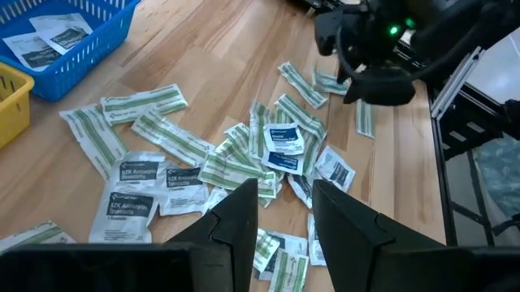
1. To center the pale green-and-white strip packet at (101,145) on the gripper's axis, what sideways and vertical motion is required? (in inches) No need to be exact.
You'd move 7 inches left and 1 inch down.
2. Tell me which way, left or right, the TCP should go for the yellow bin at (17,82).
Hmm, left.
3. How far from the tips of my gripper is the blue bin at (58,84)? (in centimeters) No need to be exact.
It measures 25 centimeters.
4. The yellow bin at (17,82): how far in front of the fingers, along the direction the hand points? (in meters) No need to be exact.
0.12 meters or so.
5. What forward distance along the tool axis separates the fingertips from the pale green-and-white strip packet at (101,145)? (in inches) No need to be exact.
That'd be 6 inches.
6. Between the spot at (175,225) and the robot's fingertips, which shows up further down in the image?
The spot at (175,225) is further down in the image.
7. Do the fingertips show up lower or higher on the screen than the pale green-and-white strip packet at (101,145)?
In the image, the fingertips appear lower than the pale green-and-white strip packet at (101,145).
